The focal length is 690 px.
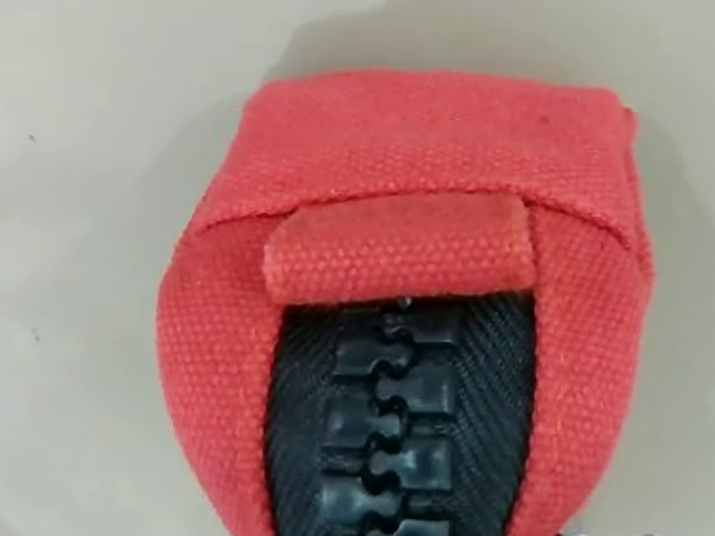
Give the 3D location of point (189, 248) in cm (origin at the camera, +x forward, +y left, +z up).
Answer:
(8.2, 2.0, 0.2)

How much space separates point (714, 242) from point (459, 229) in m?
0.100

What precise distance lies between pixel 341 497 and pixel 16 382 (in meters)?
0.162

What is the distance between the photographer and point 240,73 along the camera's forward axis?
5.31 inches

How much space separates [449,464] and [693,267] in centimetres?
10.8

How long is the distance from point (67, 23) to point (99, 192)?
40 mm

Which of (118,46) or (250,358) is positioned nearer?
(250,358)

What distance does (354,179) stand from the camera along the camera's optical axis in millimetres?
80

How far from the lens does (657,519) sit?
198 millimetres

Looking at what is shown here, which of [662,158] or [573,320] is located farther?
[662,158]

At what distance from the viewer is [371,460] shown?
6.8cm

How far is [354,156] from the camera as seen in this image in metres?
0.083

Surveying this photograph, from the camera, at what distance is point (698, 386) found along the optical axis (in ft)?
0.547

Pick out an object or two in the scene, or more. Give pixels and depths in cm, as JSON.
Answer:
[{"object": "pouch", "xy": [404, 248], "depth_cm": 7.2}]

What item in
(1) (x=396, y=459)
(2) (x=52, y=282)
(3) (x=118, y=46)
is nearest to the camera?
(1) (x=396, y=459)

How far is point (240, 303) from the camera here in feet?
0.252

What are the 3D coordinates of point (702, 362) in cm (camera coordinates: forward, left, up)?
(16.2, -8.9, -2.4)

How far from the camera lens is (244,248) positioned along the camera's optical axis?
0.080 metres
